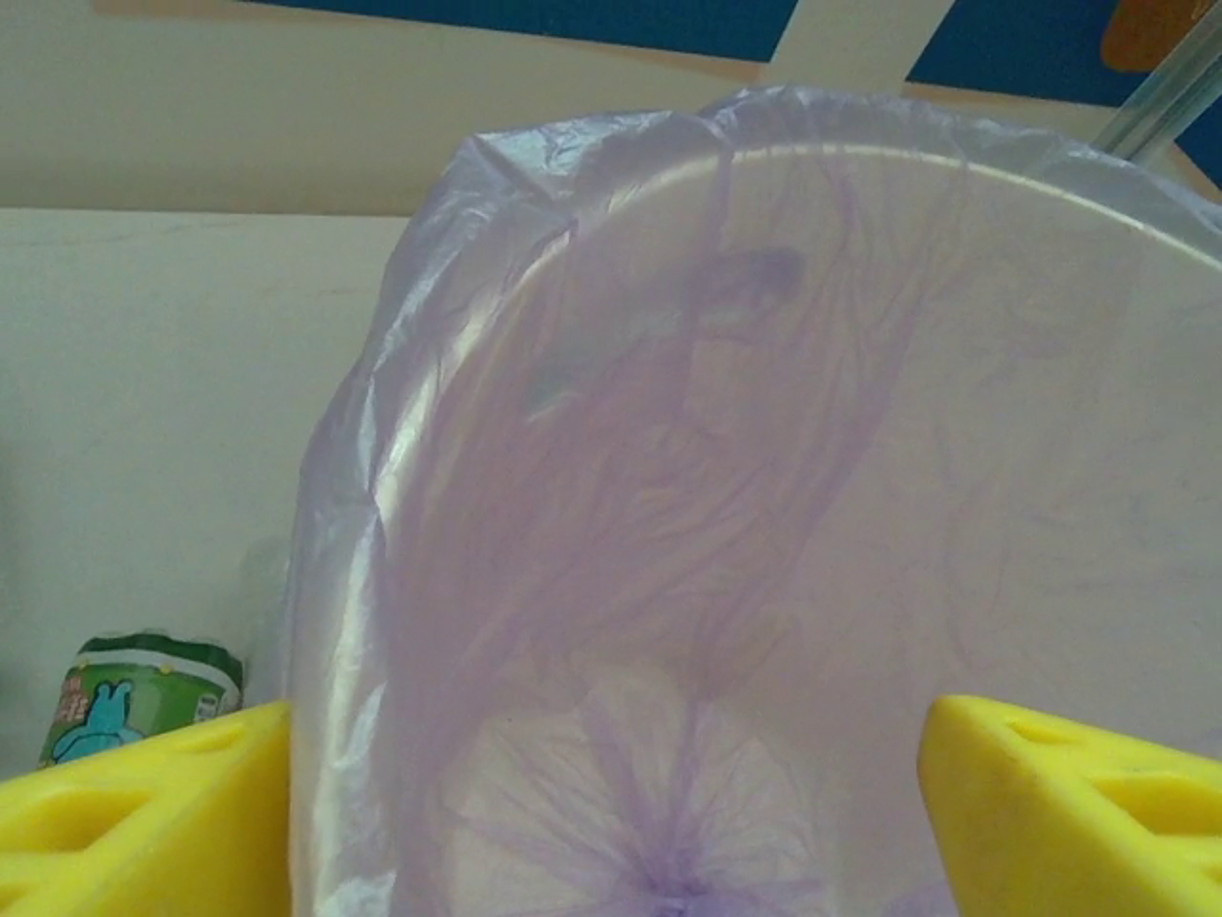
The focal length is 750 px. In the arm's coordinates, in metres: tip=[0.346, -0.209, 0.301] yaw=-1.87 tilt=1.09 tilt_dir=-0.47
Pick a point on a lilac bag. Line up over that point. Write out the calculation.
Lilac bag: pixel (764, 478)
Where the gripper would land: (425, 910)
Gap right in the picture ~ 0.072 m
Gap up in the picture ~ 0.104 m
Picture right, in the arm's axes = (cos(yaw), sin(yaw)) = (cos(-1.87), sin(-1.87)) = (-0.295, -0.956)
Picture up, in the arm's axes = (-sin(yaw), cos(yaw)) = (0.956, -0.295)
Move = gap right * picture right + gap up * picture up = 0.072 * (-0.295, -0.956) + 0.104 * (0.956, -0.295) = (0.078, -0.100) m
New position = tip + move = (0.346, -0.209) + (0.078, -0.100) = (0.424, -0.309) m
Length of the move = sqrt(0.078**2 + (-0.100)**2) = 0.127 m
Lined up already (within 0.02 m)? 0.127 >= 0.02, so no
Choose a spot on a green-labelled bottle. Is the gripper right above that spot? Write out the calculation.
Green-labelled bottle: pixel (134, 698)
Where the gripper would land: (425, 910)
Gap right in the picture ~ -0.120 m
Gap up in the picture ~ 0.061 m
Picture right, in the arm's axes = (cos(yaw), sin(yaw)) = (cos(-1.87), sin(-1.87)) = (-0.295, -0.956)
Picture up, in the arm's axes = (-sin(yaw), cos(yaw)) = (0.956, -0.295)
Move = gap right * picture right + gap up * picture up = -0.120 * (-0.295, -0.956) + 0.061 * (0.956, -0.295) = (0.094, 0.097) m
New position = tip + move = (0.346, -0.209) + (0.094, 0.097) = (0.440, -0.112) m
Length of the move = sqrt(0.094**2 + 0.097**2) = 0.135 m
Lined up (within 0.02 m)? 0.135 >= 0.02, so no
